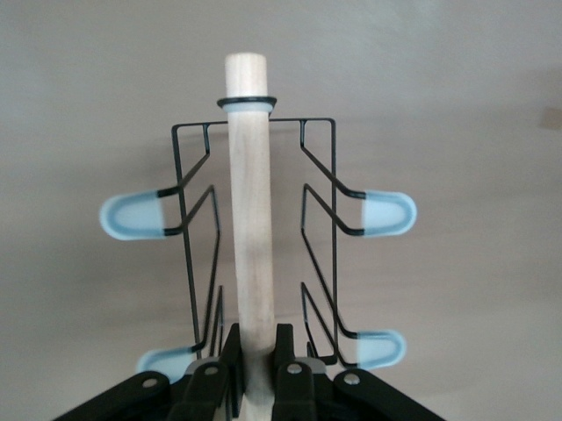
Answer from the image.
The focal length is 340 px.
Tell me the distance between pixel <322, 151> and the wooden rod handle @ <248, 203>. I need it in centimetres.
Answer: 28.6 cm
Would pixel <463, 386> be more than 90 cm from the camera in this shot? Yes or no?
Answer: no
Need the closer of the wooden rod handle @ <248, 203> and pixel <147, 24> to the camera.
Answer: the wooden rod handle @ <248, 203>
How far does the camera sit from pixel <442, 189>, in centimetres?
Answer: 41.3 cm
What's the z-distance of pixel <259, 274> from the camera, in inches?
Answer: 4.9 in
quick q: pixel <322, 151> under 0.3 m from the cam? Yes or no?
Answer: no
